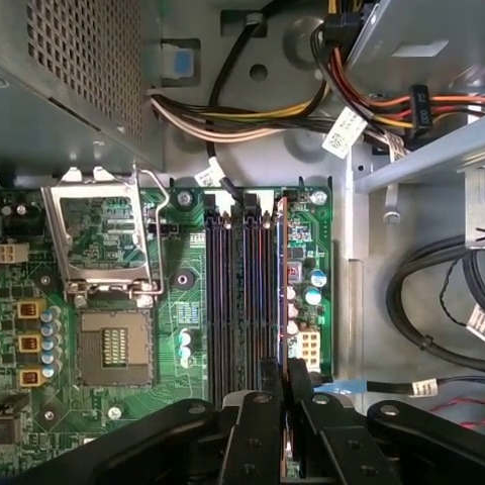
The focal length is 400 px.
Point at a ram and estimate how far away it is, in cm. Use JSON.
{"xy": [280, 292], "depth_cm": 20.9}
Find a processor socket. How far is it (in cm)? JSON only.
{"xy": [112, 349], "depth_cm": 21.7}
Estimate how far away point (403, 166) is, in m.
0.143
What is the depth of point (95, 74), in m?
0.129
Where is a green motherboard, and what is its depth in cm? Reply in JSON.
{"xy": [123, 403], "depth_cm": 21.9}
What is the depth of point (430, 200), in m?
0.228
